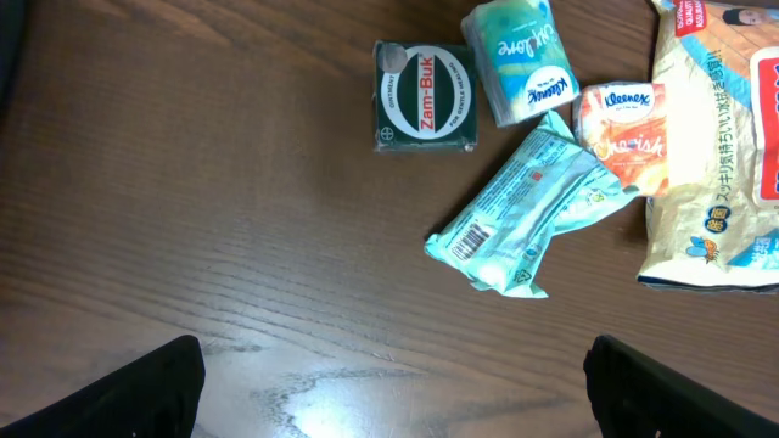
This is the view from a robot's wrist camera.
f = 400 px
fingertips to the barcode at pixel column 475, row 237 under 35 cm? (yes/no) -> yes
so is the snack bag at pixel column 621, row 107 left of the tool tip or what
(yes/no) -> no
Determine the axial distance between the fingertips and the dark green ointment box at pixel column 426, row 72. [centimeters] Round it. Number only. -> 18
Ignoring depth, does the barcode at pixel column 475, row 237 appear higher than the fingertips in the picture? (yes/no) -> yes
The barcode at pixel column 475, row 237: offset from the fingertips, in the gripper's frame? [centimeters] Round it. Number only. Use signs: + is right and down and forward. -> (5, 5, 14)
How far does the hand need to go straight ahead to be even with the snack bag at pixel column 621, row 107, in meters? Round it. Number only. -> 0.19
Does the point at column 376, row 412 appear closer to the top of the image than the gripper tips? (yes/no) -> no
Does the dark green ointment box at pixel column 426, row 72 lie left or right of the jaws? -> right
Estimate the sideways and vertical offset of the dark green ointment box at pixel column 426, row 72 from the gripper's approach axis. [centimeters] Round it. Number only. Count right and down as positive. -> (2, -5)
